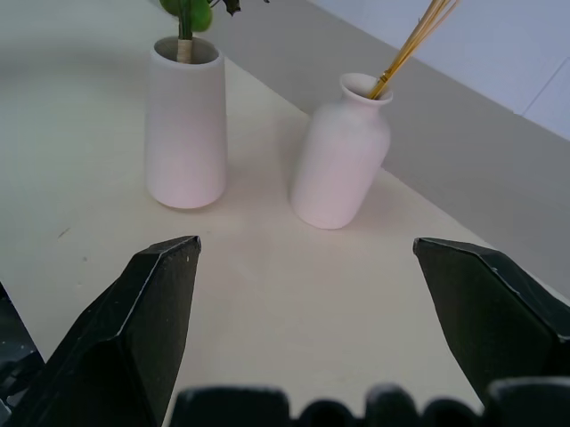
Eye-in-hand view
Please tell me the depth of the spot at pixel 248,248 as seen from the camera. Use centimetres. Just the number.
33.1
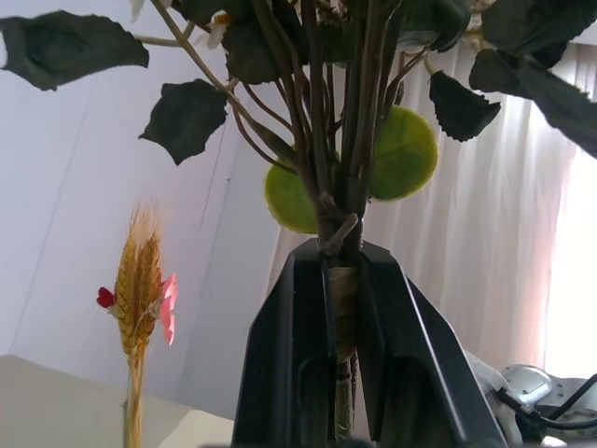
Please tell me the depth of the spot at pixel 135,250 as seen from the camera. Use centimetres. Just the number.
26.4
